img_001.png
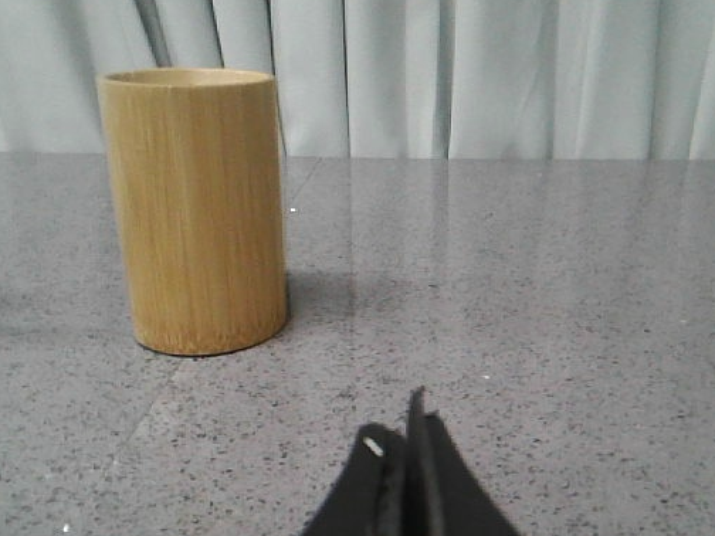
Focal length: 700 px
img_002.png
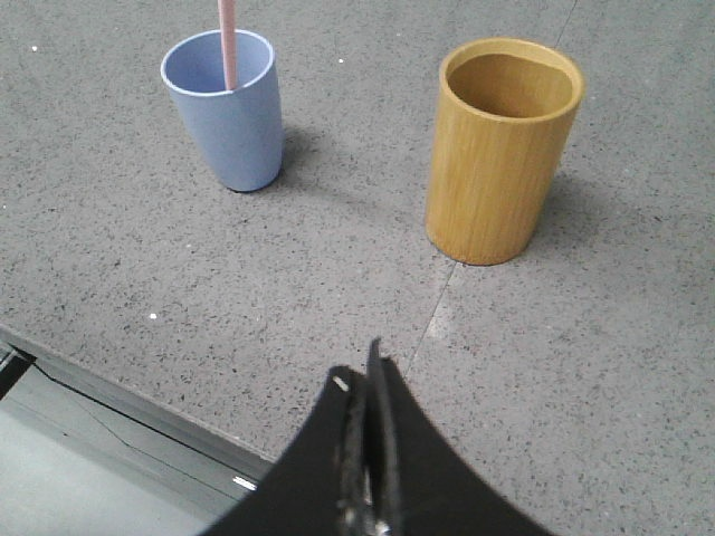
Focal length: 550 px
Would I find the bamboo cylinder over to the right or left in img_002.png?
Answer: Right.
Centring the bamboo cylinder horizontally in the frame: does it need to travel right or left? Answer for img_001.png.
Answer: Right.
